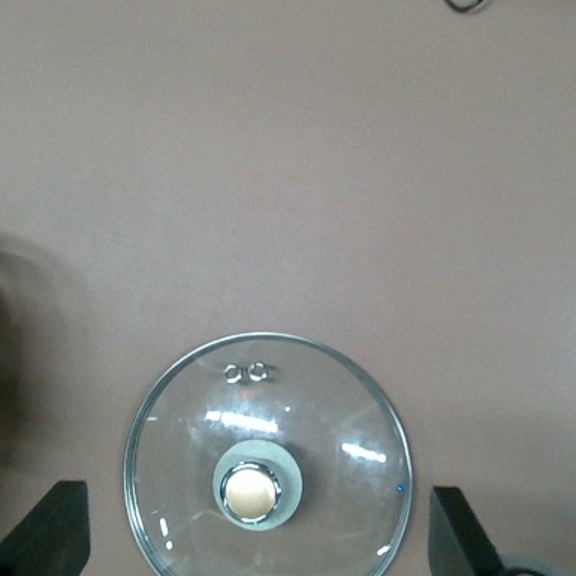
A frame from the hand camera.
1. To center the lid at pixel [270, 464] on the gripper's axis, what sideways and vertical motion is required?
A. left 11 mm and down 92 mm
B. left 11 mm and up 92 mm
A
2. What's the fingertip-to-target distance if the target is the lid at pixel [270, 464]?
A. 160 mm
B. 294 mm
B
